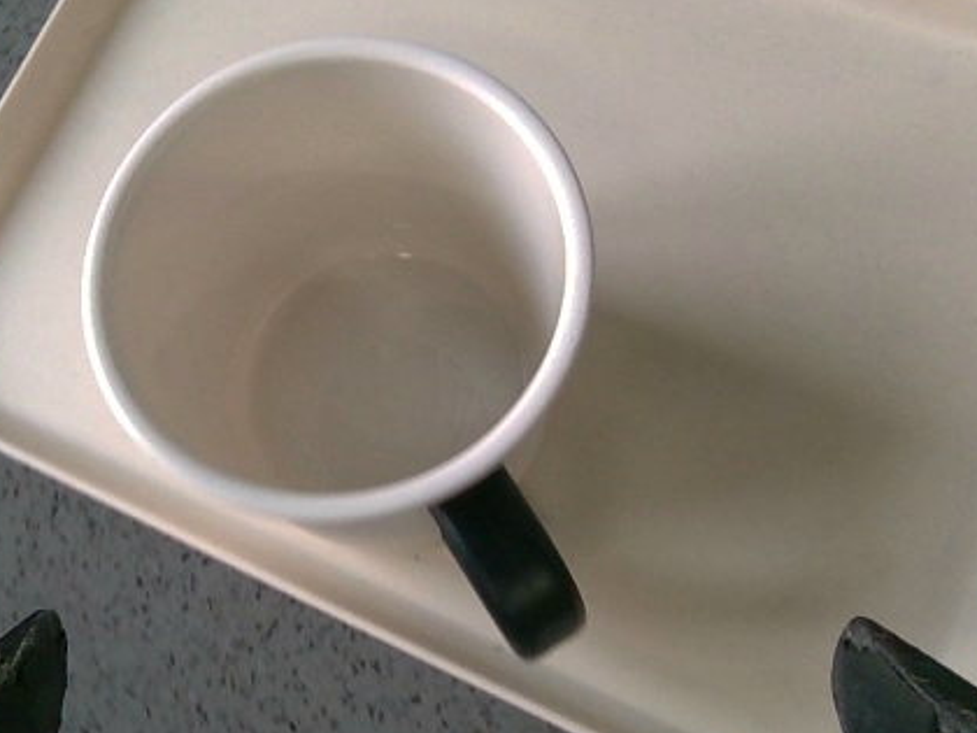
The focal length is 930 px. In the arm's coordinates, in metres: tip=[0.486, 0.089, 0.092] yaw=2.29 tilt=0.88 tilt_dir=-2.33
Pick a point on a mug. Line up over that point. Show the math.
Mug: at (336, 294)
Where the gripper would land: (464, 718)
Error right in the image ≈ -0.034 m
Error up in the image ≈ 0.112 m
Image right, in the arm's axes = (cos(yaw), sin(yaw)) = (cos(2.29), sin(2.29)) = (-0.659, 0.752)
Image up, in the arm's axes = (-sin(yaw), cos(yaw)) = (-0.752, -0.659)
Move = error right · image right + error up · image up = -0.034 · (-0.659, 0.752) + 0.112 · (-0.752, -0.659) = (-0.062, -0.099) m
Target = tip + move = (0.486, 0.089) + (-0.062, -0.099) = (0.424, -0.010) m
Length of the move = √((-0.062)² + (-0.099)²) = 0.117 m
Lined up to begin with (within 0.02 m)? 0.117 ≥ 0.02, so no
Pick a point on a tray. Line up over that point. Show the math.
Tray: at (822, 422)
Where the gripper would land: (464, 718)
Error right in the image ≈ 0.092 m
Error up in the image ≈ 0.072 m
Image right, in the arm's axes = (cos(yaw), sin(yaw)) = (cos(2.29), sin(2.29)) = (-0.659, 0.752)
Image up, in the arm's axes = (-sin(yaw), cos(yaw)) = (-0.752, -0.659)
Move = error right · image right + error up · image up = 0.092 · (-0.659, 0.752) + 0.072 · (-0.752, -0.659) = (-0.115, 0.022) m
Target = tip + move = (0.486, 0.089) + (-0.115, 0.022) = (0.371, 0.111) m
Length of the move = √((-0.115)² + 0.022²) = 0.117 m
Lined up to begin with (within 0.02 m)? 0.117 ≥ 0.02, so no
